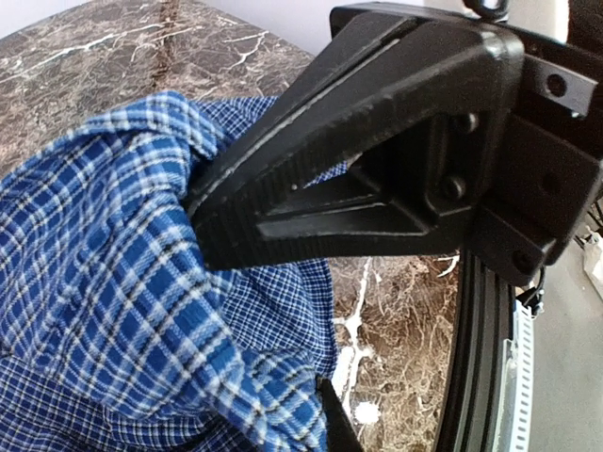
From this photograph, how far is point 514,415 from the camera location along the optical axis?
25.9cm

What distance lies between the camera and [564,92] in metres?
0.06

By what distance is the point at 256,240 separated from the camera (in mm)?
71

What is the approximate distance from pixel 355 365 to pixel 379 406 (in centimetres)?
4.0

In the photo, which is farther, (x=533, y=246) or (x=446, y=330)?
(x=446, y=330)

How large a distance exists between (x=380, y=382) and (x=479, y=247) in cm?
19.0

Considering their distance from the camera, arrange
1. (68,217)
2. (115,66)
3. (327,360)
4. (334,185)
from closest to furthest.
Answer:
(68,217) → (334,185) → (327,360) → (115,66)

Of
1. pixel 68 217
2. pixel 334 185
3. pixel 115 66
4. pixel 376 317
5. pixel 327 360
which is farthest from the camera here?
pixel 115 66

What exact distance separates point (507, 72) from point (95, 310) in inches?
4.34

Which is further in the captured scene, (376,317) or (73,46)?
(73,46)

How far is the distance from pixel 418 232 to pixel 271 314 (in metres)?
0.16

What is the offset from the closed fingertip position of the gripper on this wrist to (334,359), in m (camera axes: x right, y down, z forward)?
(0.026, 0.050, 0.140)

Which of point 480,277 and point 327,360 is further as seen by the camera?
point 480,277

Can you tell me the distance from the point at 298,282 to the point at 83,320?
0.603ft

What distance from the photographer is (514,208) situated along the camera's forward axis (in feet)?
0.27

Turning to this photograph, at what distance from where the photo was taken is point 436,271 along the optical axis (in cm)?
33.3

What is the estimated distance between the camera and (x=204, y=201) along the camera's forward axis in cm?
6.7

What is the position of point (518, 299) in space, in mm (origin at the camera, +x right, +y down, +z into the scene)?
(310, 106, 371)

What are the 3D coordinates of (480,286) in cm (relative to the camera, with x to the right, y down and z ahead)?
(22.5, 7.7, 35.0)

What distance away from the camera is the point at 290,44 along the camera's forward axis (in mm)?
508

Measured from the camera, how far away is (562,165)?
0.07m

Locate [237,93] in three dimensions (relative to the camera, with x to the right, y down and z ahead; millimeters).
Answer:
(-73, -160, 371)

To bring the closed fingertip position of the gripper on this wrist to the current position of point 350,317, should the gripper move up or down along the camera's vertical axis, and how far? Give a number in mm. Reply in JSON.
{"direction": "down", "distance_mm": 25}

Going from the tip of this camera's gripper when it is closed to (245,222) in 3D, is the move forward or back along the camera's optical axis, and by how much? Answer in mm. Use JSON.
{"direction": "back", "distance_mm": 26}

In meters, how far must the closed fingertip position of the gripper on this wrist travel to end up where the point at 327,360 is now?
0.15

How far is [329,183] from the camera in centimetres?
10.0

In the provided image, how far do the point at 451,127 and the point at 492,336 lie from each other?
0.34 m
